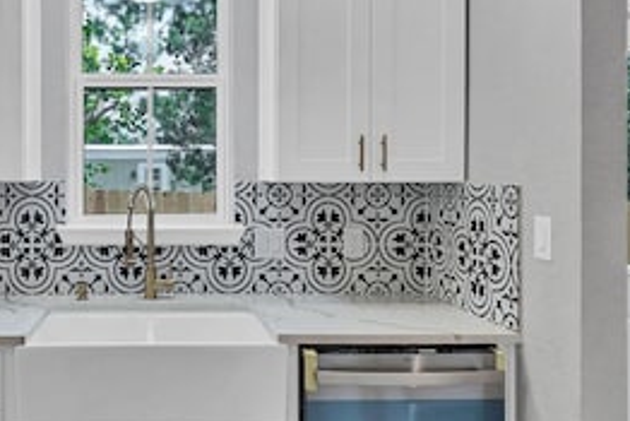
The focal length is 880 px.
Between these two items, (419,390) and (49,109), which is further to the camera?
(49,109)

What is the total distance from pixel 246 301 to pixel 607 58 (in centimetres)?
153

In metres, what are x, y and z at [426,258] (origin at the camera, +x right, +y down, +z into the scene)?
(0.41, 0.18, 3.55)

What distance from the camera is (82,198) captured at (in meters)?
3.35

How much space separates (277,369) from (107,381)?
515mm

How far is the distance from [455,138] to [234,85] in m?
0.86

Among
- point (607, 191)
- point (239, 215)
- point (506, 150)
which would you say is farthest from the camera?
point (239, 215)

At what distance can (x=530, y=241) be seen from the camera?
8.99ft

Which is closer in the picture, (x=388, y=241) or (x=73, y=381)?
(x=73, y=381)

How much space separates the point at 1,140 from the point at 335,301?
1.37m

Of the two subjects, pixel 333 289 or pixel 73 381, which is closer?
pixel 73 381

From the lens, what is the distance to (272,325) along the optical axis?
280cm

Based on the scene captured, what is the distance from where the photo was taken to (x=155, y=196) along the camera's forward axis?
3428 millimetres

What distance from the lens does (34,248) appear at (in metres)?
3.25

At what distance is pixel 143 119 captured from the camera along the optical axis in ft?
11.3

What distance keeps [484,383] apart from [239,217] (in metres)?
1.12

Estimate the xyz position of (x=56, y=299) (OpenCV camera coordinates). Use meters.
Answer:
(-0.98, 0.34, 3.23)

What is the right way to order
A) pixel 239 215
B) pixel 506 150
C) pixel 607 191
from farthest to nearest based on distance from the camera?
pixel 239 215, pixel 506 150, pixel 607 191

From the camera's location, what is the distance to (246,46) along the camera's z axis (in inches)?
135

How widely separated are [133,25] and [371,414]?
1.75 meters

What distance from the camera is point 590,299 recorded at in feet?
8.03

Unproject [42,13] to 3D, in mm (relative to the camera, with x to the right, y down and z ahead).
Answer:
(-1051, -766, 3267)

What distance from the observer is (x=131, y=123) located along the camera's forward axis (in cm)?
342
